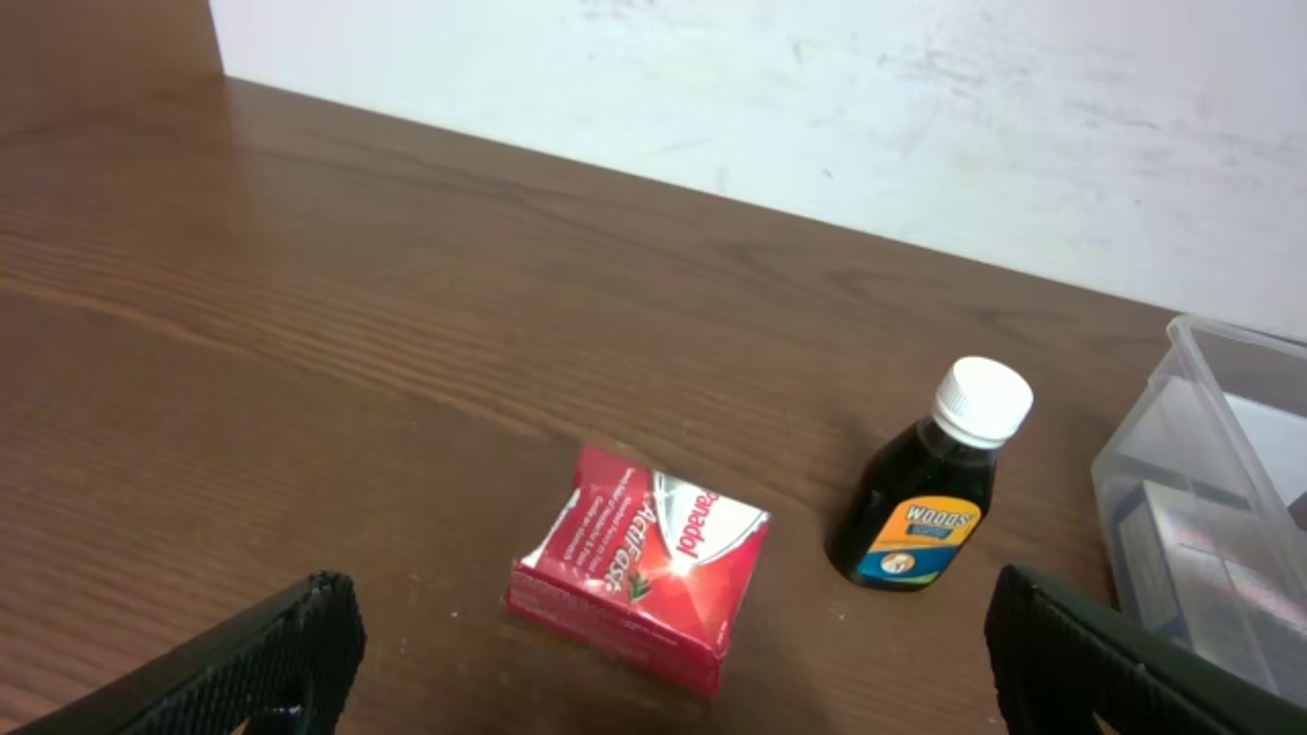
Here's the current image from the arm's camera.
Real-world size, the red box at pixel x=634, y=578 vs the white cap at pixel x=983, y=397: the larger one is the red box.
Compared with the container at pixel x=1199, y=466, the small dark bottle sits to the left in the photo.
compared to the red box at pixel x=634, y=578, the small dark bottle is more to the right in this shot.
